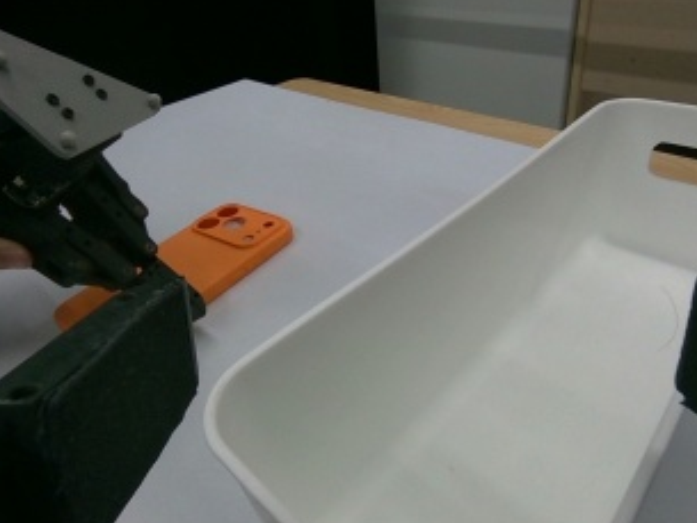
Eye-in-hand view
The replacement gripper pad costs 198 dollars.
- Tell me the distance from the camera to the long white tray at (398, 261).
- It's roughly 17.4 centimetres from the lens.
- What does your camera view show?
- I see an orange phone case on a white tabletop beside an empty-looking white bin, with dark gripper parts at the left.
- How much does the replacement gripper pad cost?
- 198 dollars.
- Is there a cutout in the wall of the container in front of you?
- Yes, there is.
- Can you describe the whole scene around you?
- A white table with a light wooden edge holds a deep white bin on the right and an orange phone case on the left. A dark mechanical gripper with a grey metal plate reaches over the phone case, and other dark jaw parts show at the sides of the view. Behind the table are a black area, a pale grey panel and some wood.
